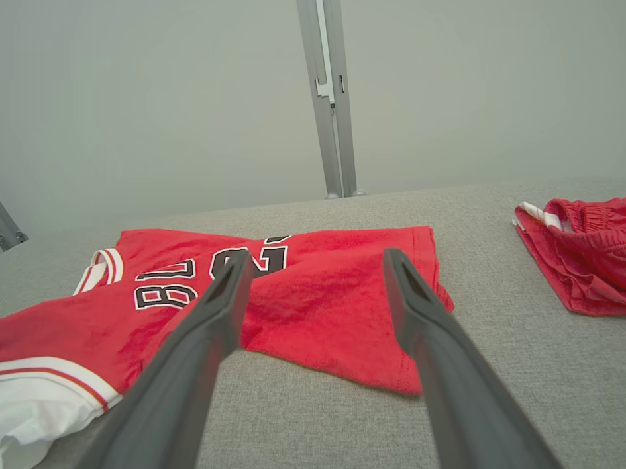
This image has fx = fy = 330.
[request] Estimate the true distance between the spot at pixel 104,380 and the spot at pixel 337,165.
(a) 180.5 centimeters
(b) 107.1 centimeters
(c) 63.6 centimeters
(d) 37.7 centimeters
[reply] (c)
[request] Tell me the distance between the camera and the spot at pixel 407,368.
(a) 10.2 centimeters
(b) 22.3 centimeters
[reply] (b)
[request] Is the distance from the camera to the spot at pixel 23,198 smaller than the distance from the camera to the spot at pixel 274,410?
(a) Yes
(b) No
[reply] (b)
[request] Would you say the spot at pixel 389,145 is behind the spot at pixel 604,435, depth-wise, from the camera's view?
(a) Yes
(b) No
[reply] (a)
